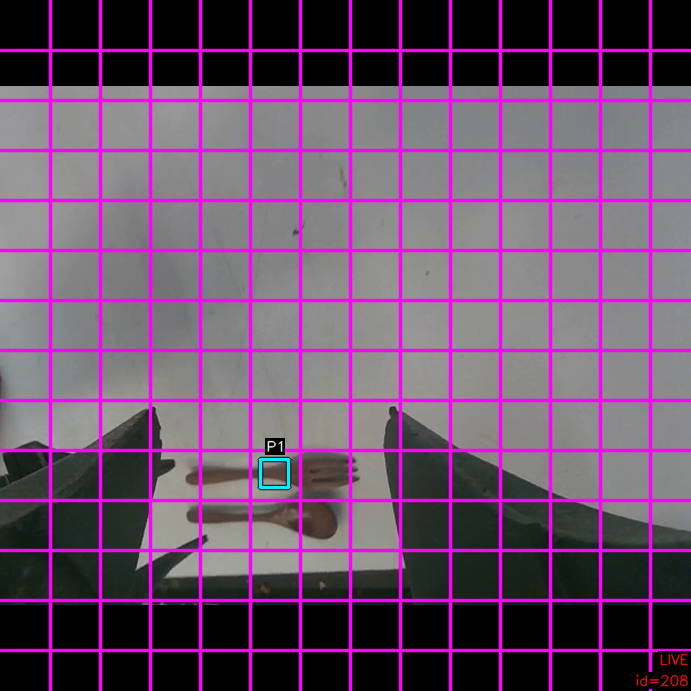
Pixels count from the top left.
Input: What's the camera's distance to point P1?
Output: 38.9 cm.
